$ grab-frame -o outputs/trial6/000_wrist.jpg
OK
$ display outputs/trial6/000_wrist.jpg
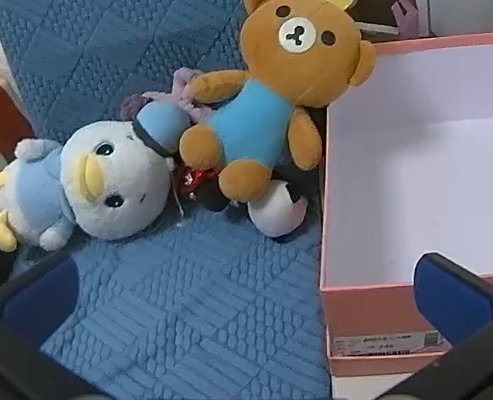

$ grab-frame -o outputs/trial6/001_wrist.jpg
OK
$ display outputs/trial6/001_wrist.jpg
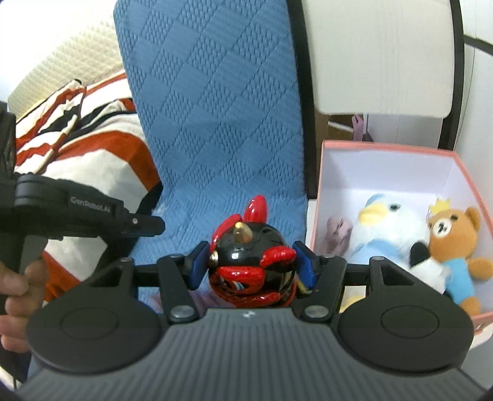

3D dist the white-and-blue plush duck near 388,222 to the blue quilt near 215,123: 0.332 meters.
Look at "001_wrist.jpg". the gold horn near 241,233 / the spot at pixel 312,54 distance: 0.314 meters.
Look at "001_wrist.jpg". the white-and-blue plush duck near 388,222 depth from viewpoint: 0.232 meters.
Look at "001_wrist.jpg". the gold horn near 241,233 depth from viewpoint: 0.116 meters.
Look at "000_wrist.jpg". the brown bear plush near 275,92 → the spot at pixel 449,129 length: 0.230 meters.
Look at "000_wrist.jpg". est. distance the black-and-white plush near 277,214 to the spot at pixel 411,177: 0.153 meters.
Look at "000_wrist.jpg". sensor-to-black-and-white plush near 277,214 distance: 0.473 meters.
